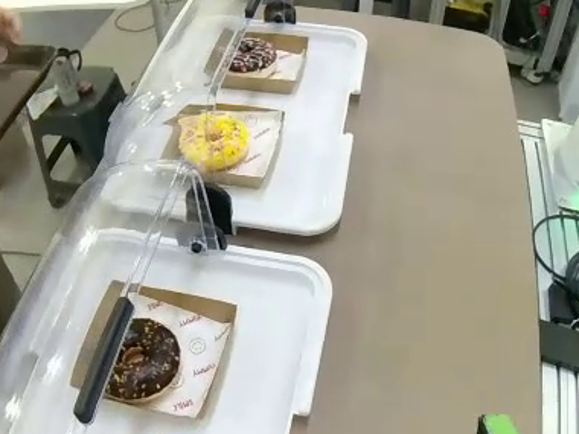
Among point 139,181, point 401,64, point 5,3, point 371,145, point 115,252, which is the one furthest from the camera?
point 5,3

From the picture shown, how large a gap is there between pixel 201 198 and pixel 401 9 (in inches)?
84.47

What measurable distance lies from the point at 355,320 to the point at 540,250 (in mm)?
422

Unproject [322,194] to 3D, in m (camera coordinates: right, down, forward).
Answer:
(0.041, -0.029, 0.699)

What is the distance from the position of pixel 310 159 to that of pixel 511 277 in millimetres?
304

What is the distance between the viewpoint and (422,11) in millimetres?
2583

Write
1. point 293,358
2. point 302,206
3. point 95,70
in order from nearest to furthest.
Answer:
point 293,358, point 302,206, point 95,70

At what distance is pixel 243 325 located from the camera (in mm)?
582

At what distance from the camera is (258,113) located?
767 millimetres

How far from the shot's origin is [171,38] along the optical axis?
0.681 meters

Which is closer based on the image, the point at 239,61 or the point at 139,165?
the point at 139,165

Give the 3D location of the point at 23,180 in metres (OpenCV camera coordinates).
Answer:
(-1.026, -0.160, 1.971)

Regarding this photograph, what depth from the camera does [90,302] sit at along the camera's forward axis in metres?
0.410

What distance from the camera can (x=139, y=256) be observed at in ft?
1.380

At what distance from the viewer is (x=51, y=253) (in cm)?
45.4

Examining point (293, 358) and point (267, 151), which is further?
point (267, 151)

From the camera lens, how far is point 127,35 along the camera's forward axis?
103.16 inches

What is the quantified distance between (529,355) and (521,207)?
222 mm

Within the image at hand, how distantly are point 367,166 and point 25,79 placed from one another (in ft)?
1.563

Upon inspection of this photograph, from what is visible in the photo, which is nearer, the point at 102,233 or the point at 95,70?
the point at 102,233

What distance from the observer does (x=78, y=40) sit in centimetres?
256.0

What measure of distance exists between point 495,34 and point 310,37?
1698 mm

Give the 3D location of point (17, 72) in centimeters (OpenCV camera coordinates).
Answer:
(-36.5, -20.4, 67.2)
